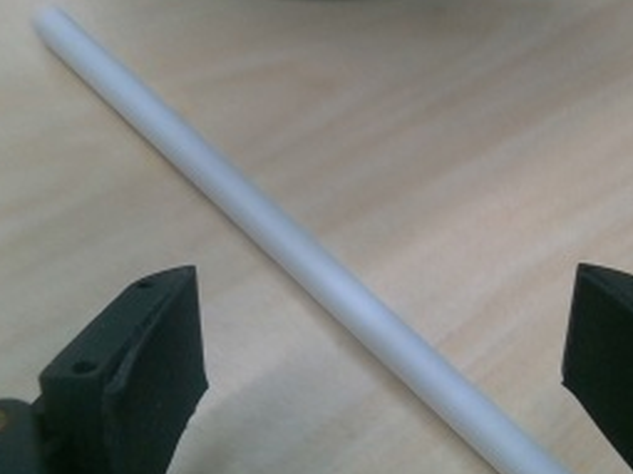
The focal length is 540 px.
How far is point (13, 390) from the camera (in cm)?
13.0
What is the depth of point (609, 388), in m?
0.088
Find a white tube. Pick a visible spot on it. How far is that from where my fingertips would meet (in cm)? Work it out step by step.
Where the fingertips would meet: at (378, 301), depth: about 11.4 cm
White tube: at (328, 281), depth: about 15.5 cm
Forward = object depth - fingertip depth = 15.5 - 11.4 = 4.1 cm
Right of the fingertips: about -1.1 cm
Down from the fingertips: about -0.3 cm
Total distance = sqrt(forward^2 + right^2 + down^2) = sqrt(4.1^2 + (-1.1)^2 + (-0.3)^2) = 4.3 cm
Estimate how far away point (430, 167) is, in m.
0.187
